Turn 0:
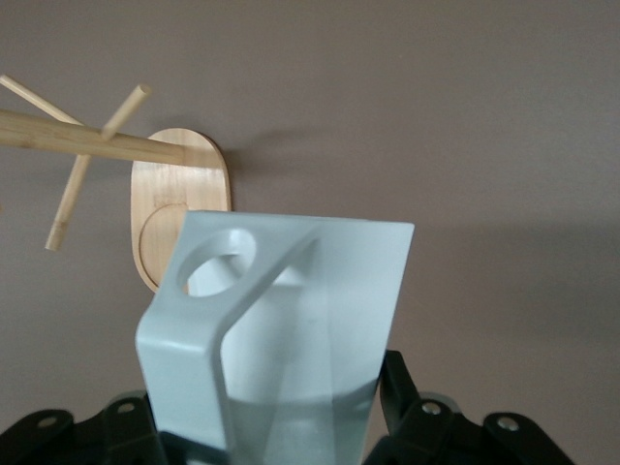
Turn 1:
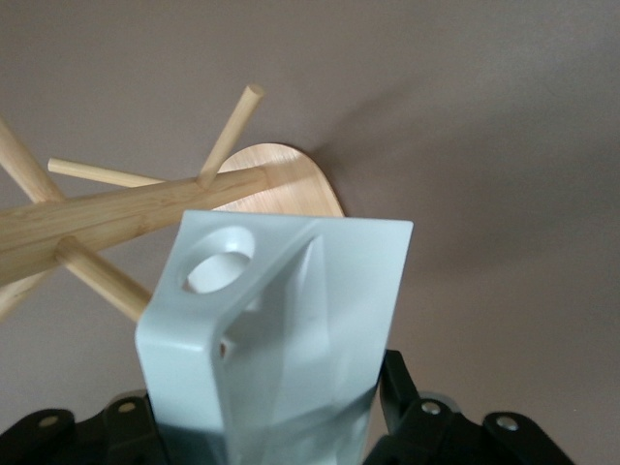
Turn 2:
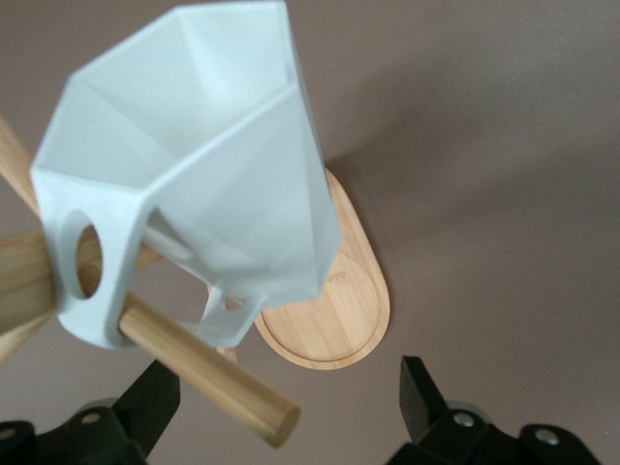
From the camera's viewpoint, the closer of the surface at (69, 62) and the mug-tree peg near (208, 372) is the mug-tree peg near (208, 372).
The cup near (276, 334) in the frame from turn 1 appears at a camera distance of 12.8 cm.
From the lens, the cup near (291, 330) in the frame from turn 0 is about 13.2 cm away.
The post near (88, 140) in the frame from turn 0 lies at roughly 31.1 cm from the camera.
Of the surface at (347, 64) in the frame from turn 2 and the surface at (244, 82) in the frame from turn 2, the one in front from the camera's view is the surface at (244, 82) in the frame from turn 2.
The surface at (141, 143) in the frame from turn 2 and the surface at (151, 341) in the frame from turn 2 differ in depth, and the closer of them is the surface at (151, 341) in the frame from turn 2.
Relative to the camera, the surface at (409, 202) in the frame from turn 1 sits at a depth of 35.5 cm.
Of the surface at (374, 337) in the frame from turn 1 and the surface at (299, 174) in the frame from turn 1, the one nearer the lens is the surface at (374, 337) in the frame from turn 1.
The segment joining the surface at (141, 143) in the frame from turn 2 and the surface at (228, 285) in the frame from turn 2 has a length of 5.7 cm.
